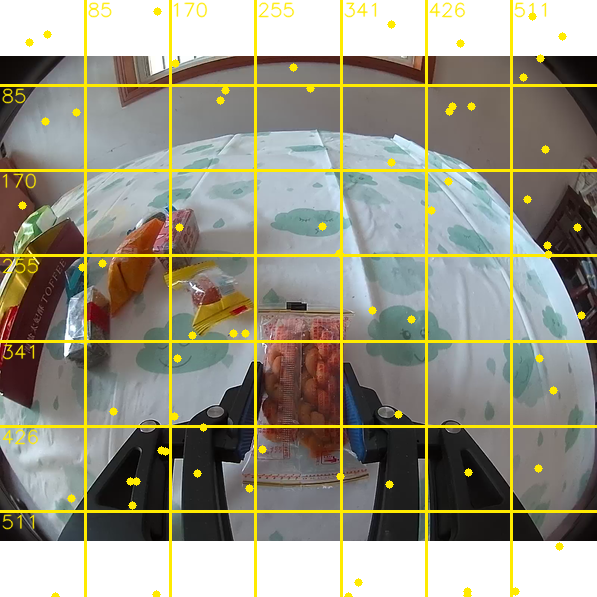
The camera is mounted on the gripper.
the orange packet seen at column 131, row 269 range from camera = 14.4 cm
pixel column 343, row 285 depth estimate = 16.3 cm
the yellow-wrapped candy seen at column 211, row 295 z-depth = 13.3 cm
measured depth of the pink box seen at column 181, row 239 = 15.4 cm
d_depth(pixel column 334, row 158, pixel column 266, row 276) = 12.2 cm
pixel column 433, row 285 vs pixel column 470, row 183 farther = pixel column 470, row 183
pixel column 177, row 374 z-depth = 12.7 cm
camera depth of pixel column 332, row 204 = 21.8 cm
